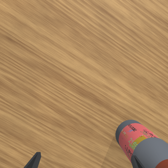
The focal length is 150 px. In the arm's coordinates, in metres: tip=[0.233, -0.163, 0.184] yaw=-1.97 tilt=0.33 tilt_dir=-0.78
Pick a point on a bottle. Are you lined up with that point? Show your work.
Bottle: pixel (142, 144)
Spot straight below the gripper: (78, 117)
Error right in the image: about 0.065 m
Error up in the image: about -0.010 m
Image right, in the arm's axes = (cos(yaw), sin(yaw)) = (cos(-1.97), sin(-1.97)) = (-0.389, -0.921)
Image up, in the arm's axes = (-sin(yaw), cos(yaw)) = (0.921, -0.389)
Move = error right * image right + error up * image up = 0.065 * (-0.389, -0.921) + (-0.010) * (0.921, -0.389) = (-0.034, -0.056) m
New position = tip + move = (0.233, -0.163) + (-0.034, -0.056) = (0.199, -0.219) m
Length of the move = sqrt((-0.034)^2 + (-0.056)^2) = 0.066 m
Lined up (within 0.02 m)? 0.066 >= 0.02, so no
